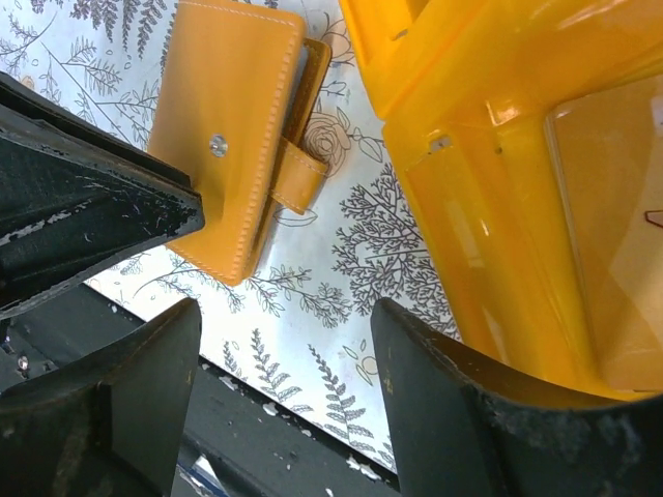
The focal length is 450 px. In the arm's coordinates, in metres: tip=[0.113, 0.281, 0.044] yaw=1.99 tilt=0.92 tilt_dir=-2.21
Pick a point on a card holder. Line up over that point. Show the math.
Card holder: at (227, 134)
Going straight down, the gripper lands at: (339, 289)
Gap right in the picture ~ -0.034 m
Gap up in the picture ~ 0.061 m
Picture right, in the arm's axes = (cos(yaw), sin(yaw)) = (cos(1.99), sin(1.99)) = (-0.407, 0.913)
Picture up, in the arm's axes = (-sin(yaw), cos(yaw)) = (-0.913, -0.407)
Move = gap right * picture right + gap up * picture up = -0.034 * (-0.407, 0.913) + 0.061 * (-0.913, -0.407) = (-0.042, -0.056) m
Goal = tip + move = (0.113, 0.281) + (-0.042, -0.056) = (0.071, 0.225) m
Length of the move = sqrt((-0.042)**2 + (-0.056)**2) = 0.070 m
Lined up before moving (within 0.02 m)? 0.070 >= 0.02, so no
